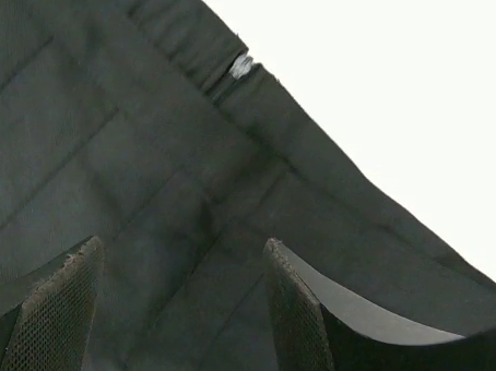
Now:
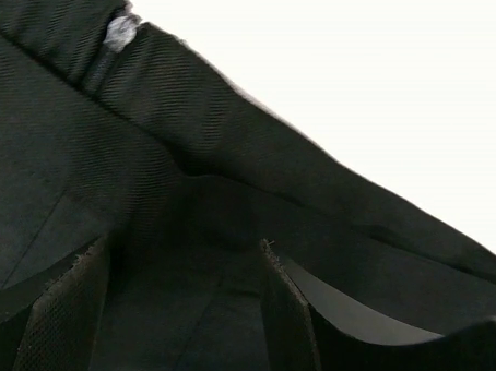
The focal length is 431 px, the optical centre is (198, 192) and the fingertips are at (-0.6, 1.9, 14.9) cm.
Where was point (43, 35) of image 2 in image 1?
[189, 59]
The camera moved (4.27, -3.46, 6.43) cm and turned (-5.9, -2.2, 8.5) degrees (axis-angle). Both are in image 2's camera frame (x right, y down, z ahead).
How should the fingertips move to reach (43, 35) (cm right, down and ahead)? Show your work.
Same point in image 1: (189, 59)
Lens distortion: small
Corrected for the turn = (189, 59) rotated by (5.9, 2.2, -8.5) degrees = (182, 11)
Parallax in x = 182 - 43 = 139 px
Pixels from centre = 182 - 198 = -16 px
Depth = (focal length * move right - pixels from centre * move ahead) / parallax = (431 * 4.27 - (-16) * 6.43) / 139 = (1840.37 - (-102.88)) / 139 = 1943.25 / 139 = 14.0 cm
Right of the camera = (x - centre x) * depth / focal length = (43 - 198) * 14.0 / 431 = -5.0 cm
Down from the camera = (y - centre y) * depth / focal length = (35 - 192) * 14.0 / 431 = -5.1 cm
Offset = (right, down, depth) - fingertips = (-5.0, -5.1, 14.0) - (-0.6, 1.9, 14.9) = (-4.4, -7.0, -0.9) cm
If I closed now, would that point be between the fingertips? no
